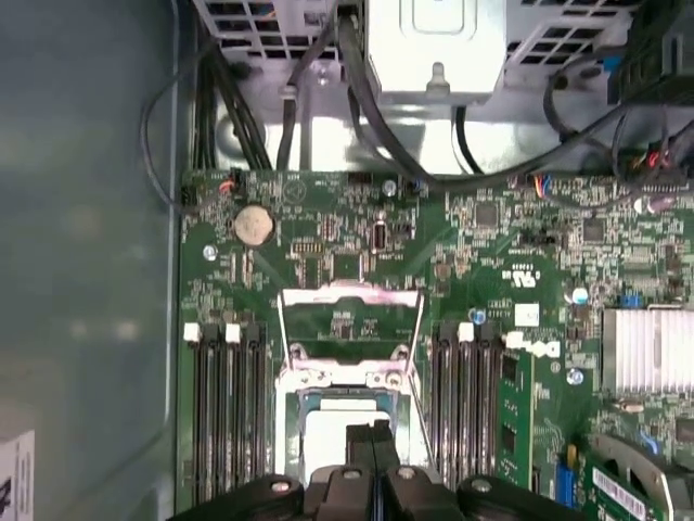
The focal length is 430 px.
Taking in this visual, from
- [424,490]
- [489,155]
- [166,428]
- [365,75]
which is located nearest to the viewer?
[424,490]

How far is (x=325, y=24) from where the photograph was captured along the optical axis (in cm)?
20.1

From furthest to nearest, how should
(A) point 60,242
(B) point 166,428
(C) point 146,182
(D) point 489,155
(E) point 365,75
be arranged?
(D) point 489,155 > (B) point 166,428 > (C) point 146,182 > (E) point 365,75 > (A) point 60,242

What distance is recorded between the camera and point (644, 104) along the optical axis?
183mm

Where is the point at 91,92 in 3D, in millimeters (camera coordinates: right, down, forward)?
(-88, -60, 147)

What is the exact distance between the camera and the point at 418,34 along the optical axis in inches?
5.83

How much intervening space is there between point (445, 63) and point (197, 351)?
0.574ft

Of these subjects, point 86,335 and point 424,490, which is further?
point 86,335

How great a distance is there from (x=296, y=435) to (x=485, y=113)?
205mm

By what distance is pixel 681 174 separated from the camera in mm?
227

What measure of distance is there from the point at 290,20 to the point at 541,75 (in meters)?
0.146

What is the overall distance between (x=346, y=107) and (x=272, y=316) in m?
0.123

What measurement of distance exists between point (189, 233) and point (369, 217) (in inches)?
3.78

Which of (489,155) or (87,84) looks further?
(489,155)

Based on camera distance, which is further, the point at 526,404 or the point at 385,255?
the point at 385,255

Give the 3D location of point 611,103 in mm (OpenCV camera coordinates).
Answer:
(117, -71, 186)

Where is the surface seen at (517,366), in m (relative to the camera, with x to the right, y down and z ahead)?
(0.083, 0.048, 0.205)

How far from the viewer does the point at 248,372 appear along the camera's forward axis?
8.87 inches

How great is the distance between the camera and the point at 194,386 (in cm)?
22.1

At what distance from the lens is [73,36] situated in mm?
136

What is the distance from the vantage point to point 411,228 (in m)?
0.228

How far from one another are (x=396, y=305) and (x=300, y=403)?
7.0 centimetres

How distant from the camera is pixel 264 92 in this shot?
24.7 centimetres
